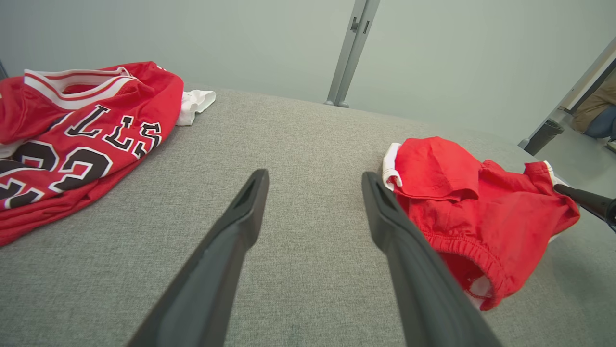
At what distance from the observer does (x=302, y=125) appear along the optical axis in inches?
14.37

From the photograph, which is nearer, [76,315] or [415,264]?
[415,264]

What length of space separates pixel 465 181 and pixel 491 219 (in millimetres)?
42

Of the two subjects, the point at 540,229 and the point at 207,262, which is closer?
the point at 207,262

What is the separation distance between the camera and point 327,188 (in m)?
0.269

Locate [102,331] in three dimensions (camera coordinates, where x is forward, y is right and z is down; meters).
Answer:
(0.140, -0.130, 0.105)

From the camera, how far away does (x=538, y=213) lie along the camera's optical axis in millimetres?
230

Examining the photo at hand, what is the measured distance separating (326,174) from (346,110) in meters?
0.233

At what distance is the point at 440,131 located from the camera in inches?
19.40

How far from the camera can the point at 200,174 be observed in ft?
0.795

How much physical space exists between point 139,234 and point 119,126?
0.128 m

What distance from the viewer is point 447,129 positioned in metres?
0.517

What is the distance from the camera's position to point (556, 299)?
238 millimetres

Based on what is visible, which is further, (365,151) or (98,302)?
(365,151)

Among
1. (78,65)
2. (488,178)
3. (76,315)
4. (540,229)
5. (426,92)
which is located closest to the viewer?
(76,315)

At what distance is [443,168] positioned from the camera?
0.246 m

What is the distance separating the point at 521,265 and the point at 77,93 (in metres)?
0.489

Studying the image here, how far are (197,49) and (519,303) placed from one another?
0.811m

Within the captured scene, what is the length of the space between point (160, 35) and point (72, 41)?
23.5 cm

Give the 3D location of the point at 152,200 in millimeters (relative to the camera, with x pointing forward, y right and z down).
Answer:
(209, -140, 31)

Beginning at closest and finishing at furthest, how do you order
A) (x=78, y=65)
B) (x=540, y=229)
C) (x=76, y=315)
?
(x=76, y=315)
(x=540, y=229)
(x=78, y=65)

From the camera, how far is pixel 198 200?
219 millimetres

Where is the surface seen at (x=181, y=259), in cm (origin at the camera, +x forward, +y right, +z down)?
(18.1, -9.9, 7.3)
